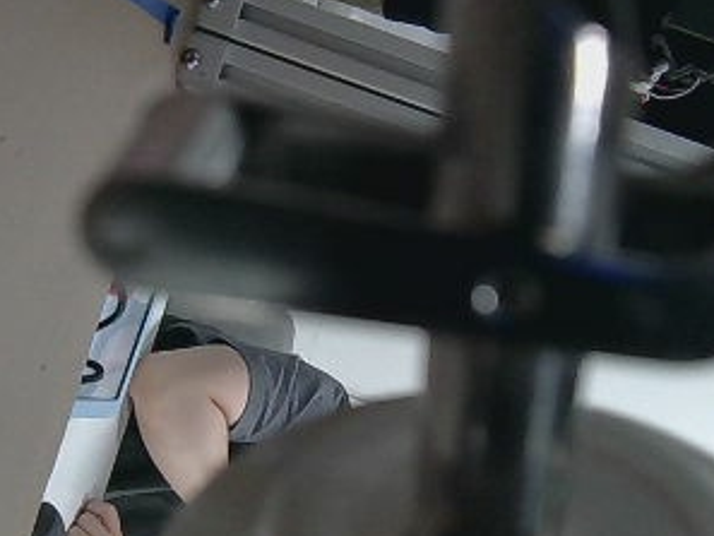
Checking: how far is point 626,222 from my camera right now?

10.7 centimeters.

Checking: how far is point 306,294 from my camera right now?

10.0 centimeters.

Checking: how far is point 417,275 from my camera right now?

9.9 centimeters.

